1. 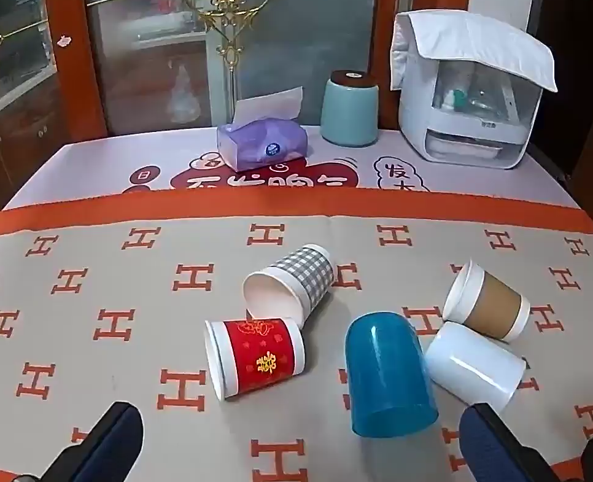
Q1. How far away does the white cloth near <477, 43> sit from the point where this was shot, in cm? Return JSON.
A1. {"result_cm": 53.8}

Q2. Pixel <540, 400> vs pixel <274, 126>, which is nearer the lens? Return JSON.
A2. {"result": "pixel <540, 400>"}

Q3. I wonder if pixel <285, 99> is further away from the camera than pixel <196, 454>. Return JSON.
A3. {"result": true}

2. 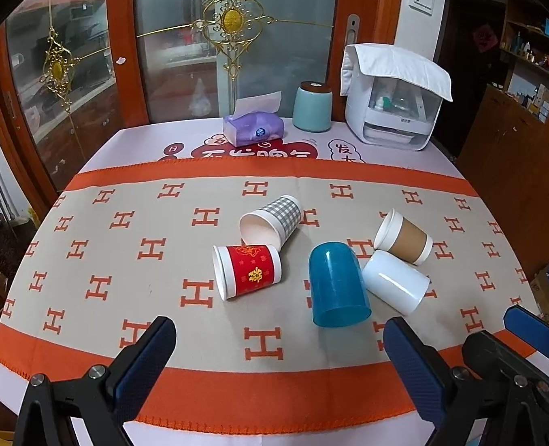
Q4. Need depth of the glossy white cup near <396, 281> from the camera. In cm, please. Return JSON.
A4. {"result_cm": 29.7}

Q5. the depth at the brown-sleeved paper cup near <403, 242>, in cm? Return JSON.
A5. {"result_cm": 34.8}

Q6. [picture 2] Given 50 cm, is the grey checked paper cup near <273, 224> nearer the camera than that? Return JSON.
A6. {"result": true}

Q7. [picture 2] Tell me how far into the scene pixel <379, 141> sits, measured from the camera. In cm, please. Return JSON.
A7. {"result_cm": 66.8}

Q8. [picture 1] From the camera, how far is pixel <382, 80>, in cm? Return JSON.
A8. {"result_cm": 76.6}

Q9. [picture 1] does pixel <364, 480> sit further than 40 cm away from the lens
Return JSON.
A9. {"result": false}

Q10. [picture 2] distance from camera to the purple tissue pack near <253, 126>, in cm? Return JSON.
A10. {"result_cm": 59.7}

